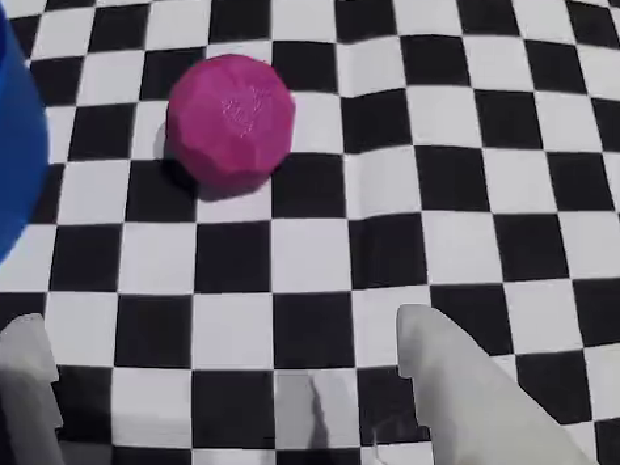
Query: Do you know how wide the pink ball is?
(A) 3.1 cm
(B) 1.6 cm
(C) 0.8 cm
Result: (A)
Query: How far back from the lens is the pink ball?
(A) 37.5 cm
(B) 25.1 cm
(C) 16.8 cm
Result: (C)
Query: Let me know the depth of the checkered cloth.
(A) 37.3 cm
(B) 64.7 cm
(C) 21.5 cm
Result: (C)
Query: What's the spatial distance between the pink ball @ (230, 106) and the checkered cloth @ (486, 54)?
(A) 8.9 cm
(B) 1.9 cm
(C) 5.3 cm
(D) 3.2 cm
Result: (A)
